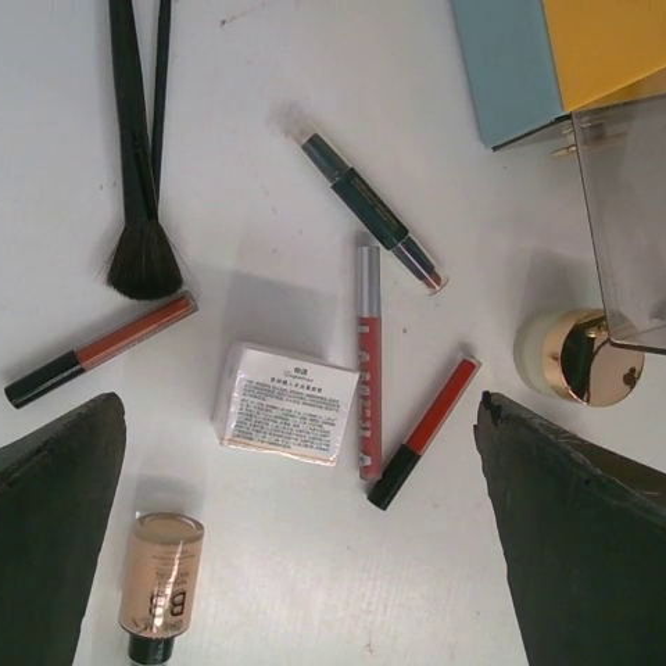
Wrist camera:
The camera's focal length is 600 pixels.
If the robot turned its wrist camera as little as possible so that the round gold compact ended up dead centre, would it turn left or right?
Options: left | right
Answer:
right
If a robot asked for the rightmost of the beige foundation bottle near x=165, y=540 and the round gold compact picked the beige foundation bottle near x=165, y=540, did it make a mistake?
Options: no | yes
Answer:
yes
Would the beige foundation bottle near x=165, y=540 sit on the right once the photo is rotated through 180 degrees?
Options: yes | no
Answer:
yes
